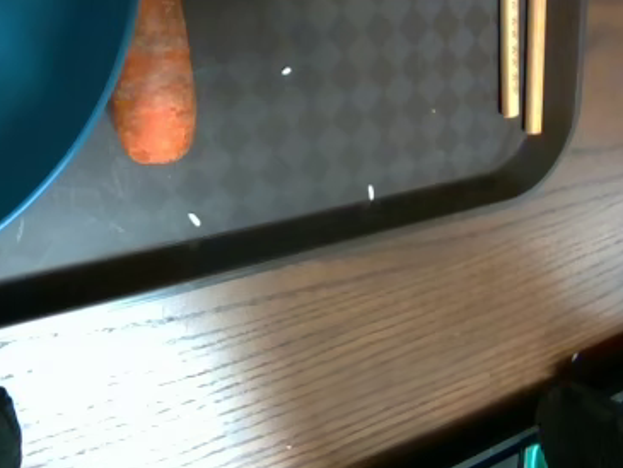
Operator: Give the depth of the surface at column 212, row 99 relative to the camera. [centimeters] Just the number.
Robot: 20.8
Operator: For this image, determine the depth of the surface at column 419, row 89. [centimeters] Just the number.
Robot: 25.1
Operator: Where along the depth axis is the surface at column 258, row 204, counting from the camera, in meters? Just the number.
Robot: 0.229
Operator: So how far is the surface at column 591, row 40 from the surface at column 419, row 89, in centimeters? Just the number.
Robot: 11.7
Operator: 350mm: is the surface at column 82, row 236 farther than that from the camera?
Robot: no
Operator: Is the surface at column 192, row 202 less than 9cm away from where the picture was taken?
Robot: no
